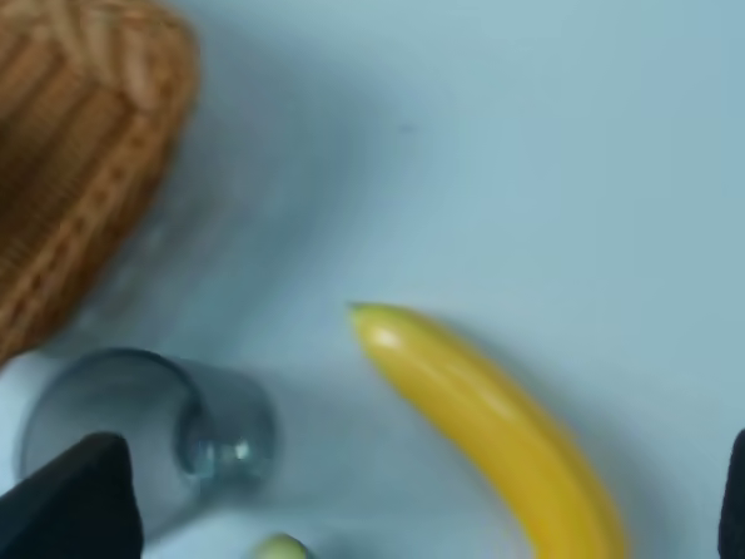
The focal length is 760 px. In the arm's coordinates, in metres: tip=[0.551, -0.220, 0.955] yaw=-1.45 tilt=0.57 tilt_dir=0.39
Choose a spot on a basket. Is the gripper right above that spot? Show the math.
Basket: pixel (98, 60)
Going straight down, the gripper lands at: (472, 402)
Offset right in the picture ≈ -0.170 m
Offset up in the picture ≈ 0.157 m
Picture right, in the arm's axes = (cos(yaw), sin(yaw)) = (cos(-1.45), sin(-1.45)) = (0.121, -0.993)
Picture up, in the arm's axes = (-sin(yaw), cos(yaw)) = (0.993, 0.121)
Move = offset right × picture right + offset up × picture up = -0.170 × (0.121, -0.993) + 0.157 × (0.993, 0.121) = (0.135, 0.188) m
New position = tip + move = (0.551, -0.220) + (0.135, 0.188) = (0.686, -0.032) m
Length of the move = √(0.135² + 0.188²) = 0.231 m
Lined up (within 0.02 m)? 0.231 ≥ 0.02, so no
